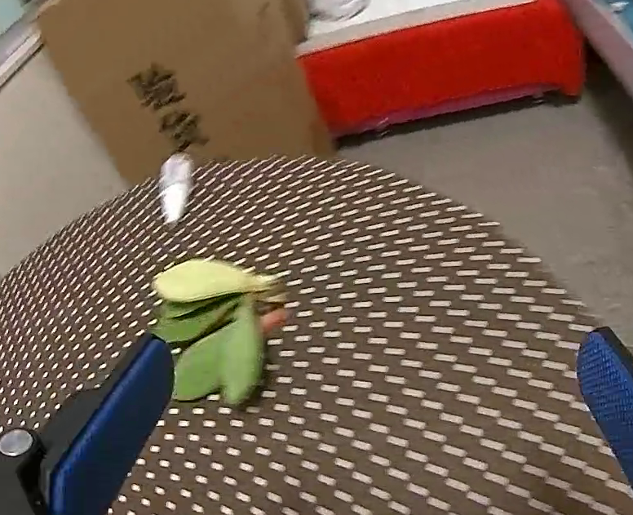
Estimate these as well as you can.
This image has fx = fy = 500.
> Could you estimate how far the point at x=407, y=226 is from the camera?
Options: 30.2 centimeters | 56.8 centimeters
30.2 centimeters
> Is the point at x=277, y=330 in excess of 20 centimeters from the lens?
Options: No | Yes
Yes
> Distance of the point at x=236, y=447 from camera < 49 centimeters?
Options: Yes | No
Yes
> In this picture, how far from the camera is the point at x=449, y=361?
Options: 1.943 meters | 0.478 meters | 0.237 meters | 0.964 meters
0.237 meters
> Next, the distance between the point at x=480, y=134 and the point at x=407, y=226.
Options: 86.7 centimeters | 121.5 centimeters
121.5 centimeters
